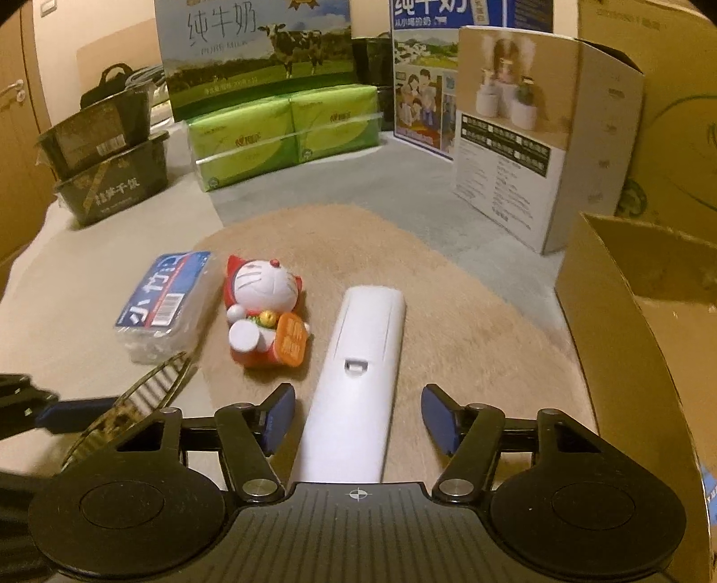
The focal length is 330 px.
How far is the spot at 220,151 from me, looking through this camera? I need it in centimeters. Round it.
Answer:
35 cm.
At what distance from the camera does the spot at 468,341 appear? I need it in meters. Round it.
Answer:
0.19 m.
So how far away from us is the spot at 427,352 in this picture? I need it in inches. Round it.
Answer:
7 in.
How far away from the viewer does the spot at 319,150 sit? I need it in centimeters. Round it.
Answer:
41 cm.
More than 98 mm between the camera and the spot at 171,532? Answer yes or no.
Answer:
No.
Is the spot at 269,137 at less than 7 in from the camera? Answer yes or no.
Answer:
No.
